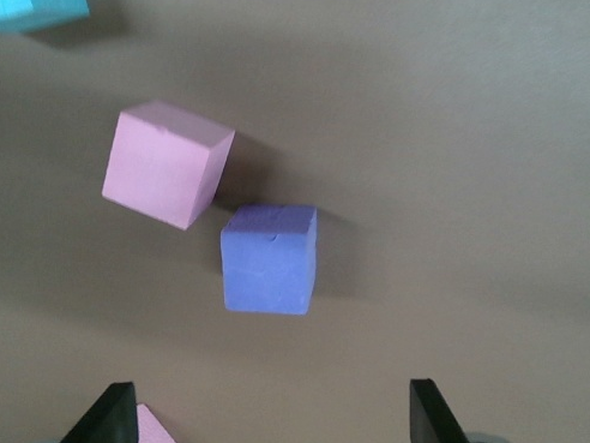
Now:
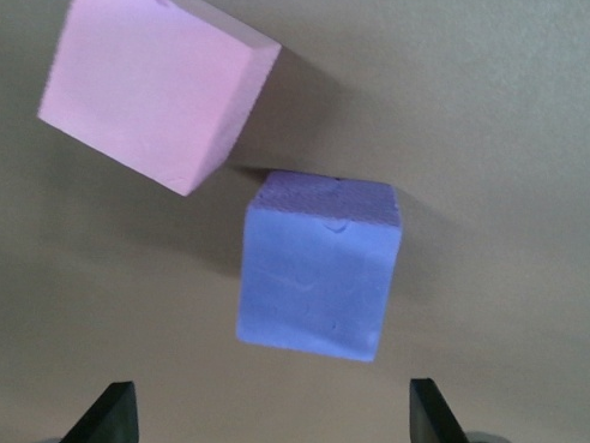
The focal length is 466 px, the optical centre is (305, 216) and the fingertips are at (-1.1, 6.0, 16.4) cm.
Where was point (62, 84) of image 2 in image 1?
[113, 176]
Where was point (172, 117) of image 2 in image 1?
[173, 188]
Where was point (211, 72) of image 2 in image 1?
[191, 163]
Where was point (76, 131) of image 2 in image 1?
[122, 200]
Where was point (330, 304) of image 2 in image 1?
[275, 282]
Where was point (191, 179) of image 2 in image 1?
[188, 219]
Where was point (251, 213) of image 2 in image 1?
[223, 235]
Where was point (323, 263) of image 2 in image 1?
[267, 259]
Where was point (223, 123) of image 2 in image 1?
[202, 187]
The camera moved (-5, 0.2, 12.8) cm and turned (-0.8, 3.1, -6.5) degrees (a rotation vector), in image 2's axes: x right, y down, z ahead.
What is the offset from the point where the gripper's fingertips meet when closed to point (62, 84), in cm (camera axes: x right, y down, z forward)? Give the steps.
Match in image 1: (113, 176)
Lens distortion: small
Without the rotation = (113, 176) rotated by (0.8, -3.1, 6.5) degrees = (89, 145)
Disparity in y = 145 − 84 = 61 px
Pixels from centre = 145 − 216 = -71 px
Depth = (focal length × move down − pixels from centre × move ahead) / disparity = (466 × 0.2 − (-71) × 12.8) / 61 = (93.2 − (-908.8)) / 61 = 1002 / 61 = 16.4 cm
Right of the camera = (x − centre x) × depth / focal length = (62 − 305) × 16.4 / 466 = -8.6 cm
Down from the camera = (y − centre y) × depth / focal length = (84 − 216) × 16.4 / 466 = -4.6 cm
From the fingertips = (right, down, depth) − fingertips = (-8.6, -4.6, 16.4) − (-1.1, 6.0, 16.4) = (-7.5, -10.6, 0.0) cm
If I closed now, would that point be between the fingertips? no
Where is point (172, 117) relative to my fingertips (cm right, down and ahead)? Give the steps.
Match in image 1: (173, 188)
Lens distortion: small
Without the rotation = (173, 188) rotated by (0.8, -3.1, 6.5) degrees = (150, 164)
Disparity in y = 164 − 117 = 47 px
Pixels from centre = 164 − 216 = -52 px
Depth = (focal length × move down − pixels from centre × move ahead) / disparity = (466 × 0.2 − (-52) × 12.8) / 47 = (93.2 − (-665.6)) / 47 = 758.8 / 47 = 16.1 cm
Right of the camera = (x − centre x) × depth / focal length = (172 − 305) × 16.1 / 466 = -4.6 cm
Down from the camera = (y − centre y) × depth / focal length = (117 − 216) × 16.1 / 466 = -3.4 cm
From the fingertips = (right, down, depth) − fingertips = (-4.6, -3.4, 16.1) − (-1.1, 6.0, 16.4) = (-3.5, -9.4, -0.3) cm
If I closed now, would that point be between the fingertips? no
